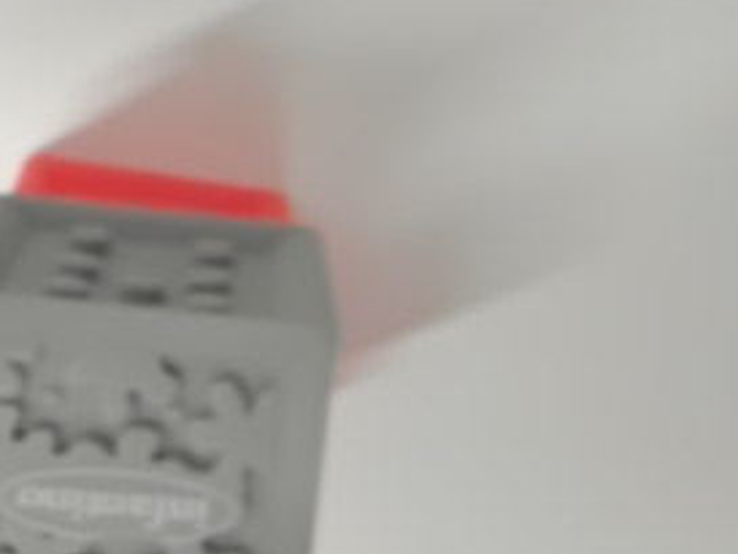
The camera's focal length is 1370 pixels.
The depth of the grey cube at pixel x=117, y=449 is 18.3 centimetres.
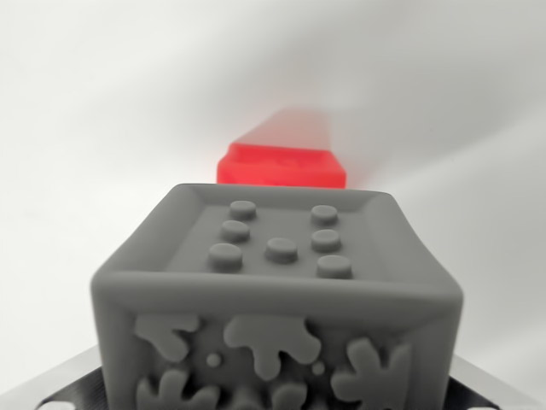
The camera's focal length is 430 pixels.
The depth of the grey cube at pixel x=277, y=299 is 6.9 centimetres.
